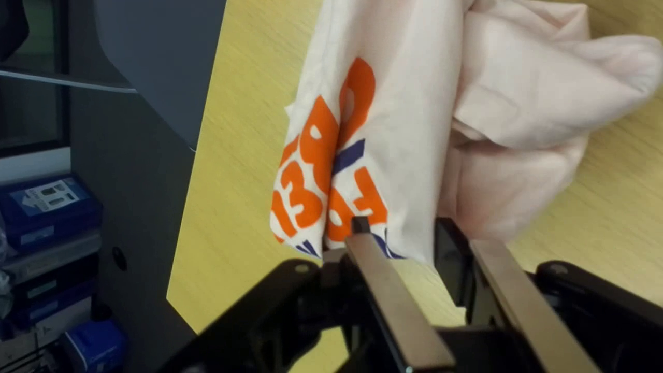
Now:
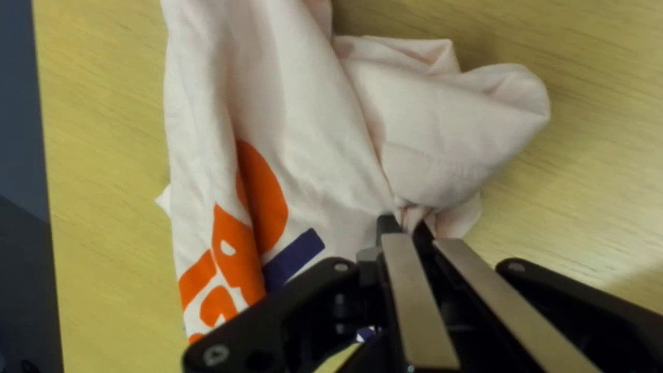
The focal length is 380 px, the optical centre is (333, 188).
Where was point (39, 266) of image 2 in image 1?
[146, 172]
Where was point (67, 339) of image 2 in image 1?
[186, 222]
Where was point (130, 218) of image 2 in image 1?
[267, 132]
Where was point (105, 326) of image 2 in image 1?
[220, 218]
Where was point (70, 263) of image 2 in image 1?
[207, 160]
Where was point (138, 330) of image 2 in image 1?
[245, 228]
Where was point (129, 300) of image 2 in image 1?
[245, 201]
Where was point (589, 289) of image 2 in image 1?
on the gripper
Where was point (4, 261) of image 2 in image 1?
[121, 161]
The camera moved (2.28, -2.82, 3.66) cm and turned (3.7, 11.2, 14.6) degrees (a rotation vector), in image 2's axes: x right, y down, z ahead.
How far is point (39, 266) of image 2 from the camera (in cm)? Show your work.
Same point in image 1: (146, 172)
Lens distortion: small
Without the rotation = (146, 172) rotated by (-3.7, -11.2, -14.6) degrees = (48, 260)
Shift in x = 48 - 39 = 9 px, too small to triangulate
Depth: about 235.9 cm
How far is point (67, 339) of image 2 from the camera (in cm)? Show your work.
Same point in image 1: (186, 222)
Lens distortion: small
Without the rotation = (186, 222) rotated by (-3.7, -11.2, -14.6) degrees = (110, 302)
Shift in x = 110 - 67 = 43 px
Pixels from centre = 110 - 333 = -223 px
Depth = (focal length * move right - pixels from centre * move ahead) / shift = (380 * 2.28 - (-223) * 3.66) / 43 = (866.4 - (-816.18)) / 43 = 1682.58 / 43 = 39.1 cm
